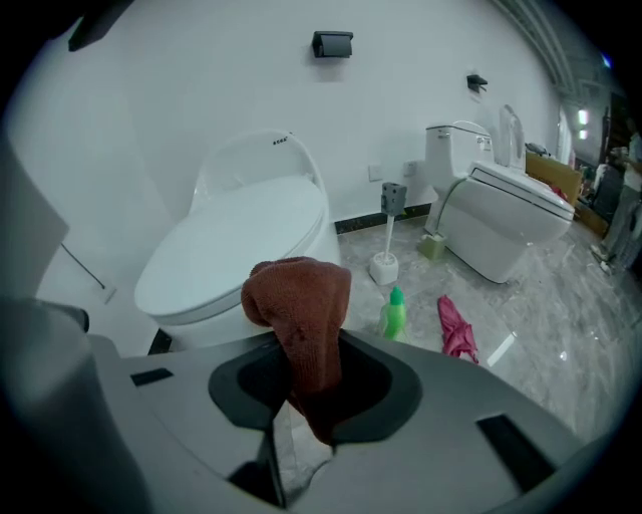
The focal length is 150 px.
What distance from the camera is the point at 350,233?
3.177 feet

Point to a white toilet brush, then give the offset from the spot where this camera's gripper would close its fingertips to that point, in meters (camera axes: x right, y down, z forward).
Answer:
(386, 247), offset (0.264, -0.086, 0.452)

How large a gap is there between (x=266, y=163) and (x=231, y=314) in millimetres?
470

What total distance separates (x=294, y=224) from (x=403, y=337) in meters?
0.49

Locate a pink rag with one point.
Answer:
[456, 325]

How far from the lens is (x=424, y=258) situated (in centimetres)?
67.6

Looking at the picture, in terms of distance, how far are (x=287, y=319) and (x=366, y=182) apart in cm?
91.7

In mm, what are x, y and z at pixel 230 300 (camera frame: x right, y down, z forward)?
(-79, 39, 118)

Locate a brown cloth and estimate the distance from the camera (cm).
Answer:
(302, 311), 7.8 cm

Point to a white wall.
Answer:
(182, 90)

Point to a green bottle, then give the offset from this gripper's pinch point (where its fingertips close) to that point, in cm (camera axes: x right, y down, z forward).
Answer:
(393, 313), offset (17.1, 7.6, 20.1)

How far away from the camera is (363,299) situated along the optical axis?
57.1cm

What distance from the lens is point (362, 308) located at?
53.9cm

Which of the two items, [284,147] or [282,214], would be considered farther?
[284,147]

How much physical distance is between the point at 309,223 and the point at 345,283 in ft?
0.34

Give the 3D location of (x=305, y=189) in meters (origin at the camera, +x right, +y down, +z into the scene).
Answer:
(-0.030, -0.132, 0.282)

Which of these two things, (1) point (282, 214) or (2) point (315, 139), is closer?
(1) point (282, 214)

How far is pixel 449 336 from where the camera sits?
1.195ft

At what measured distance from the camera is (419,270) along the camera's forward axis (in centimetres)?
62.5

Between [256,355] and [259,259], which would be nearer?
[256,355]

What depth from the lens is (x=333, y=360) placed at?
80 mm

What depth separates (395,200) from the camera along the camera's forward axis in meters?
0.41
